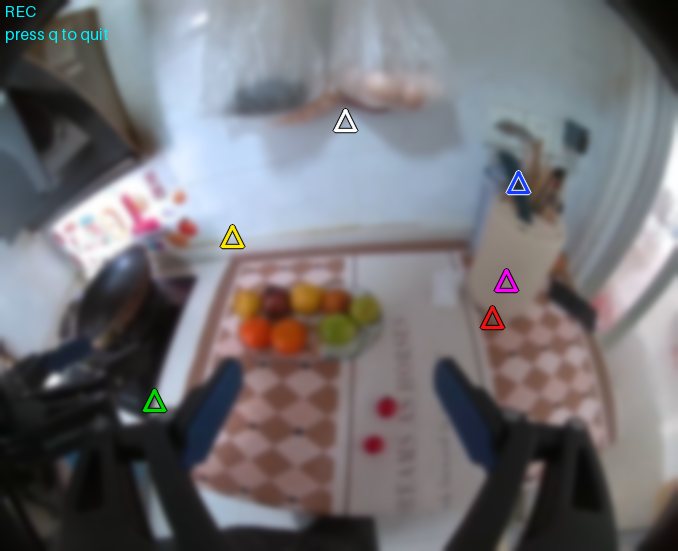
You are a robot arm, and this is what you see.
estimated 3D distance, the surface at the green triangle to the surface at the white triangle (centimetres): 68.1
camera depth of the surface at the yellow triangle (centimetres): 63.0
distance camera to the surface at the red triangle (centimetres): 45.2
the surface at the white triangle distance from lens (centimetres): 39.9
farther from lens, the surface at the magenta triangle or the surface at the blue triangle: surface at the magenta triangle
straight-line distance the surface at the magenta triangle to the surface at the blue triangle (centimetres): 16.8
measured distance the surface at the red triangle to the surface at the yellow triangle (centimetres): 63.4
